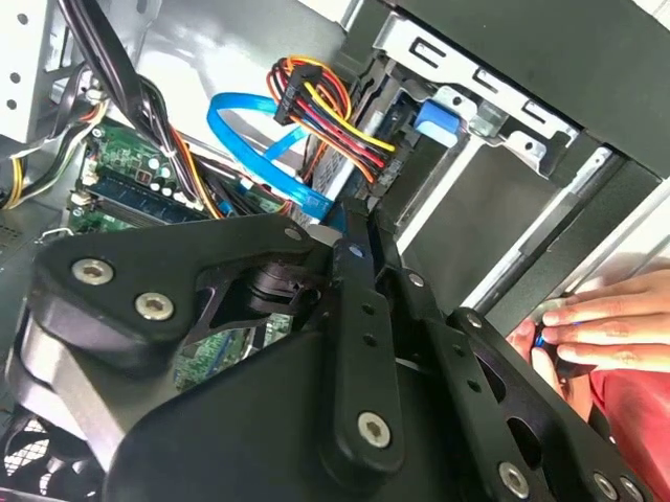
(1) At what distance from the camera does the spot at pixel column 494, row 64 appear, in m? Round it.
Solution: 0.13
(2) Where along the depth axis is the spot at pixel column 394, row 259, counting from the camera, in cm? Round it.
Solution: 14
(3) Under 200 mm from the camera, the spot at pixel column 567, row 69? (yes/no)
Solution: Yes.
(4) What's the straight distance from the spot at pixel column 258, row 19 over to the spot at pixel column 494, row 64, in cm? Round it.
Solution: 20
